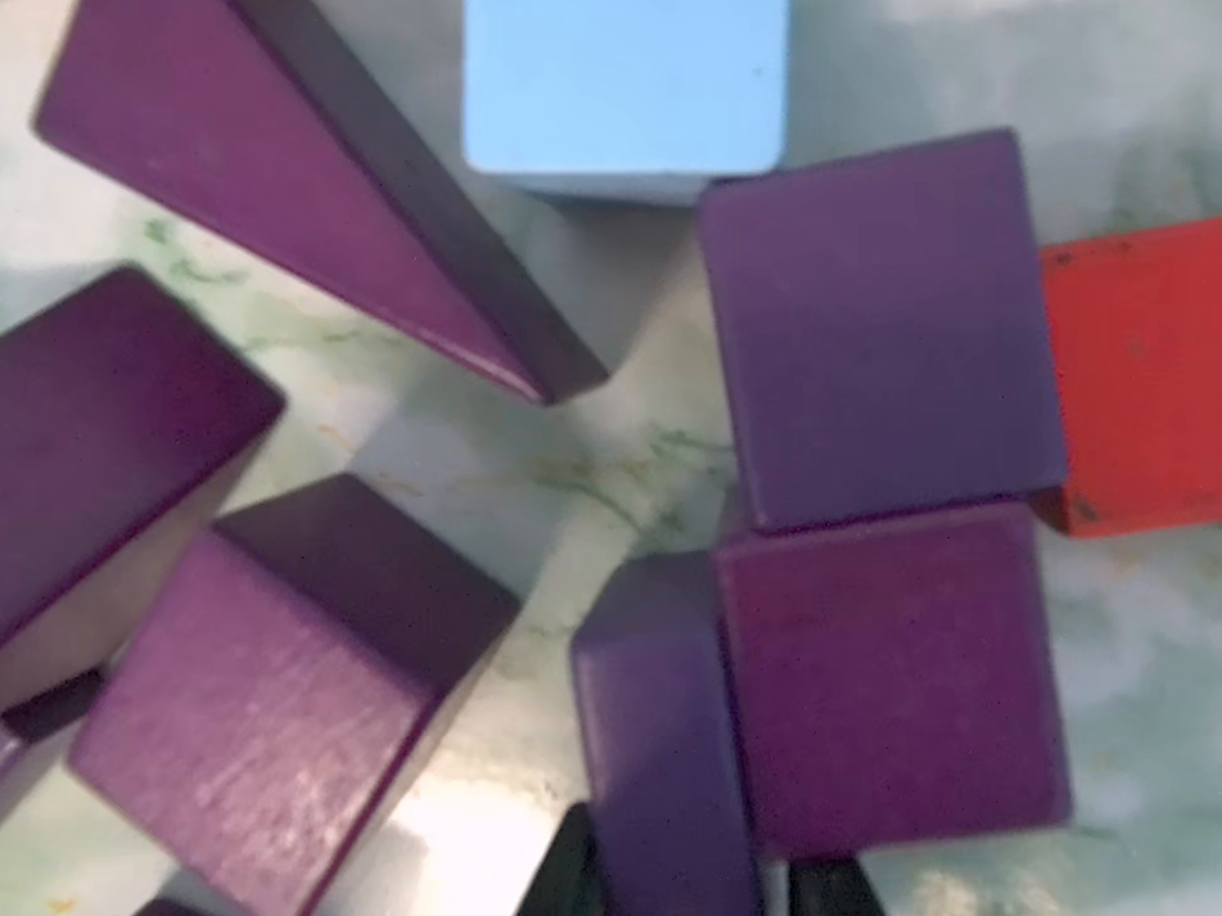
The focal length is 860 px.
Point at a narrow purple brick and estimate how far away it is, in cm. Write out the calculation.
Location: (655, 711)
Edge pixels: (602, 870), (751, 847)
Apparent span = √((751 − 602)² + (870 − 847)²) = 151 px
Real span ≈ 1.4 cm
Depth = focal length × real span ÷ apparent span = 860 × 1.4 ÷ 151 = 8.0 cm
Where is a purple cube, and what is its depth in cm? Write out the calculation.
Location: (321, 630)
Edge pixels: (163, 593), (409, 775)
Apparent span = √((409 − 163)² + (775 − 593)²) = 306 px
Real span ≈ 3.0 cm
Depth = focal length × real span ÷ apparent span = 860 × 3.0 ÷ 306 = 8.4 cm
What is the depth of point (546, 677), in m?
0.113
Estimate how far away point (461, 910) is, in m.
0.115
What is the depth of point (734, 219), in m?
0.081
